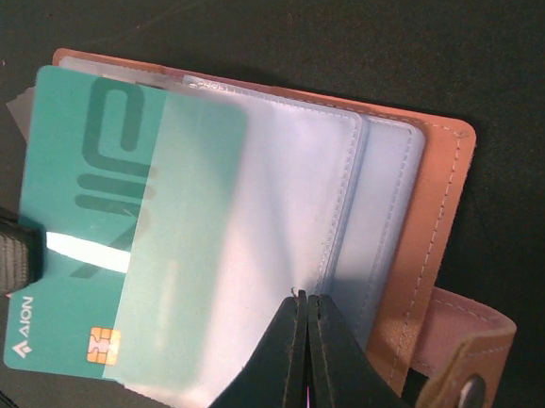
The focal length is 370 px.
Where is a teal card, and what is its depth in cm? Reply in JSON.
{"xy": [89, 176], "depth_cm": 9.6}
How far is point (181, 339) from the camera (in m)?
0.104
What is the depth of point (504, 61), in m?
0.088
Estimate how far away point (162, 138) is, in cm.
9.9
